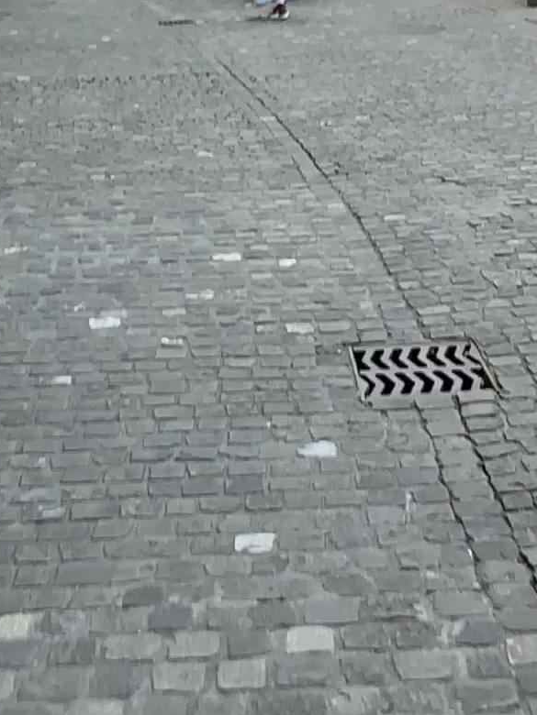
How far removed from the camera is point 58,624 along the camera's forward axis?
2.78 metres

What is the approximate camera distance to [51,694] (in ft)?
8.34

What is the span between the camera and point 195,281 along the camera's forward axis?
16.4 feet

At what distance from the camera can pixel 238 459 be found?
351cm

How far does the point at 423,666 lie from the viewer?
8.40 ft

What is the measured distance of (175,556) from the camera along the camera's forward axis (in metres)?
3.03

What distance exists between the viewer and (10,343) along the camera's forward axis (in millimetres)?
4440

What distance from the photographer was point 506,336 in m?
4.30
